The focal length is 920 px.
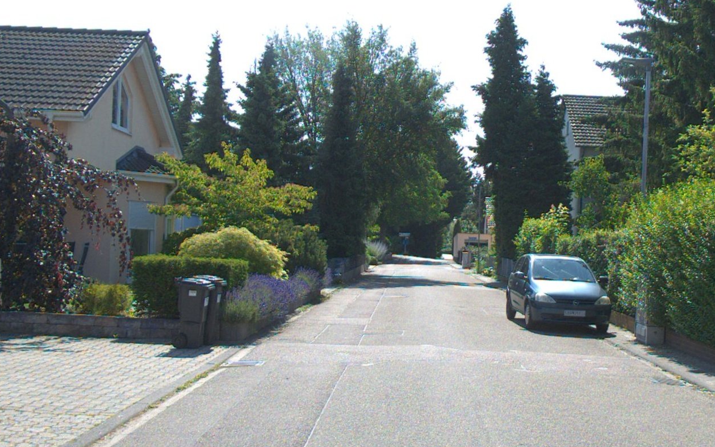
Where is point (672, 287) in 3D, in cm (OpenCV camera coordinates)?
(509, 99, 1443)

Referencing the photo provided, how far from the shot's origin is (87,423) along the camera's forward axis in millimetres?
7798

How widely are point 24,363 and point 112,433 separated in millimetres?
4378

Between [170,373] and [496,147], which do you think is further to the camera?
[496,147]

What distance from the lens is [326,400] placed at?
8.97 m

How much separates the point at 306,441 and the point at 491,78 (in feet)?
130

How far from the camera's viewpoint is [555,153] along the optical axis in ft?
143

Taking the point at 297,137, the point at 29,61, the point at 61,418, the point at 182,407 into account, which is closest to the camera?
the point at 61,418

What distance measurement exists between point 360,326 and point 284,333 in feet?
6.20

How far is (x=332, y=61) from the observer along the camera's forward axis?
41.9 meters

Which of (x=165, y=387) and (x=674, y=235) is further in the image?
(x=674, y=235)

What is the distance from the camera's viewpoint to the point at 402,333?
1561cm

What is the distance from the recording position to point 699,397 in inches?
380

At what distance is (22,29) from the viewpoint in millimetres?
25259

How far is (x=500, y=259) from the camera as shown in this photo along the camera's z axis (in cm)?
4481

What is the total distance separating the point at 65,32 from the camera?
82.8 ft

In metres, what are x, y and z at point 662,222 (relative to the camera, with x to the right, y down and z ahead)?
(4.79, -0.02, 14.09)

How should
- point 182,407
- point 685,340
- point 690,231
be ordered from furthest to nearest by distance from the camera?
point 685,340, point 690,231, point 182,407

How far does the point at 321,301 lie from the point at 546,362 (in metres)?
12.6

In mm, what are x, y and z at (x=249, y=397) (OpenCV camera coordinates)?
(-1053, 1634, 9102)

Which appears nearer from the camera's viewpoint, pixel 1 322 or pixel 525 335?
pixel 1 322

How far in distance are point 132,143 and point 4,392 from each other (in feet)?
56.8

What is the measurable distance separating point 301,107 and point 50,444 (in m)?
38.0
